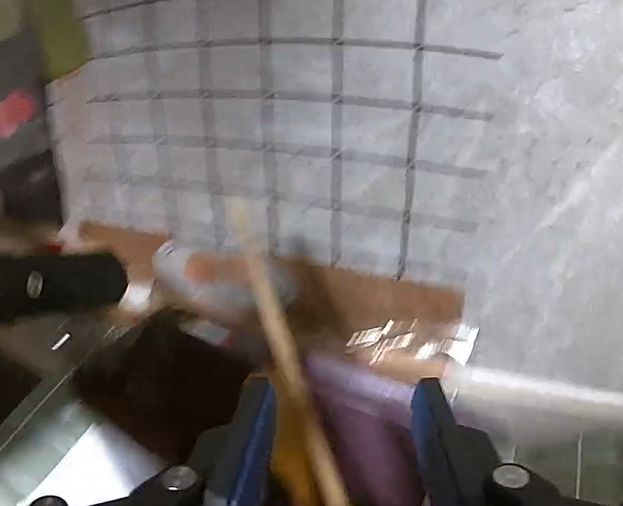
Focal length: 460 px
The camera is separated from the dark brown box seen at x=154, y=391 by twenty-four centimetres.
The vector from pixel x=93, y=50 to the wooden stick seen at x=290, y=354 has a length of twenty-four centimetres.
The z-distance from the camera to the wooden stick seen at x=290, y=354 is twenty-two centimetres.
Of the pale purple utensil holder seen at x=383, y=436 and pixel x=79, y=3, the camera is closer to the pale purple utensil holder seen at x=383, y=436.
